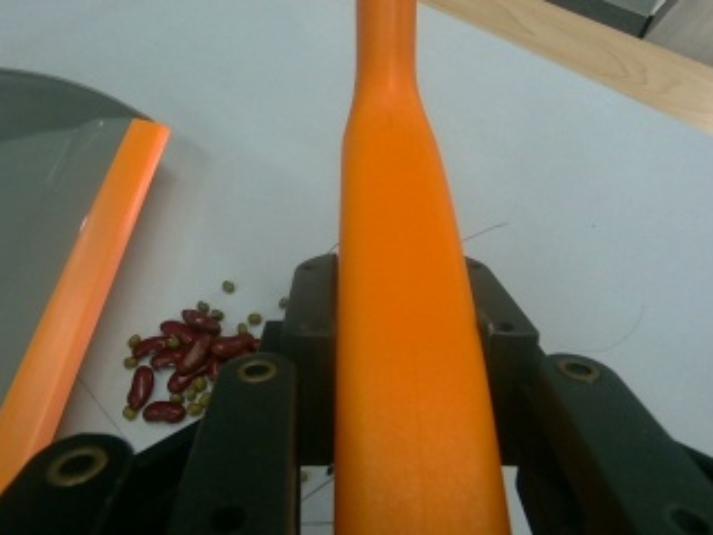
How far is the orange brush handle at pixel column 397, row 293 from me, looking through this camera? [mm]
83 mm

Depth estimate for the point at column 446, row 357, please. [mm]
75 mm

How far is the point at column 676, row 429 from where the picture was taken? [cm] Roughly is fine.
17 cm

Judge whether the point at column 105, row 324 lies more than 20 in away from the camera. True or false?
false

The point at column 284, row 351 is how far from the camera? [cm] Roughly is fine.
8 cm

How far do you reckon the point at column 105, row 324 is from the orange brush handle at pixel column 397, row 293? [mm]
153 mm

